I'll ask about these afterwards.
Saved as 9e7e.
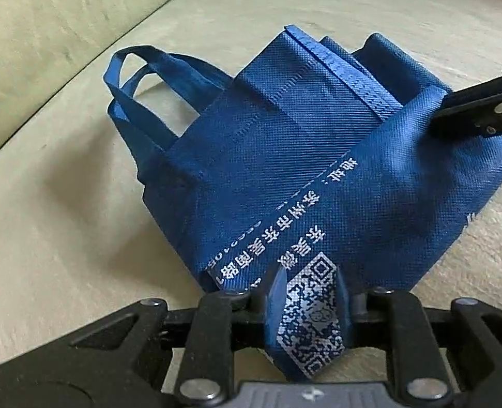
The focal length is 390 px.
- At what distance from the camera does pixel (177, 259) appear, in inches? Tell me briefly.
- The range from the camera to pixel (177, 259) is 8.6 inches.
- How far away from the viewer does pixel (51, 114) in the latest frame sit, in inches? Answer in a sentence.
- The camera sees pixel (51, 114) in the latest frame at a depth of 15.3 inches.
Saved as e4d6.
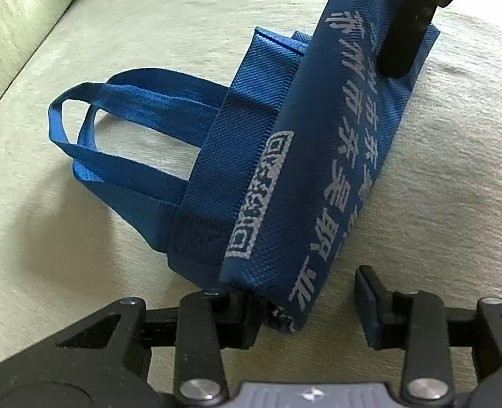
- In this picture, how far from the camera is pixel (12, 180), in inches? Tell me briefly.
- Pixel (12, 180) is at a depth of 11.7 inches.
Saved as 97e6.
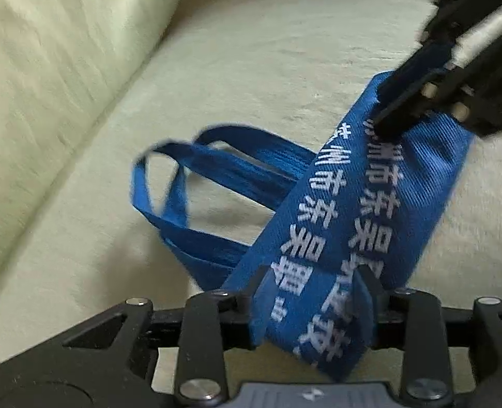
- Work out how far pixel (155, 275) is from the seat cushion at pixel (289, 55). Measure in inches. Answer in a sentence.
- Going straight from pixel (155, 275) to the seat cushion at pixel (289, 55) covers 9.3 inches.
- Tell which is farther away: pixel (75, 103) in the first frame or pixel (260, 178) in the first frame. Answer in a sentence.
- Seen from the camera, of pixel (75, 103) in the first frame and pixel (260, 178) in the first frame the further one is pixel (75, 103) in the first frame.
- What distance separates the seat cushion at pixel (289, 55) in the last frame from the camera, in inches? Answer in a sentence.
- Relative to the camera, the seat cushion at pixel (289, 55) in the last frame sits at a depth of 14.0 inches.
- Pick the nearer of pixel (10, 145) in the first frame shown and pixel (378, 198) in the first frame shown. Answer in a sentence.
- Of pixel (10, 145) in the first frame shown and pixel (378, 198) in the first frame shown, the camera is closer to pixel (378, 198) in the first frame shown.
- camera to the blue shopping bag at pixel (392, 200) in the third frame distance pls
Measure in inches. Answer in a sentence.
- The blue shopping bag at pixel (392, 200) in the third frame appears at a camera distance of 7.2 inches.
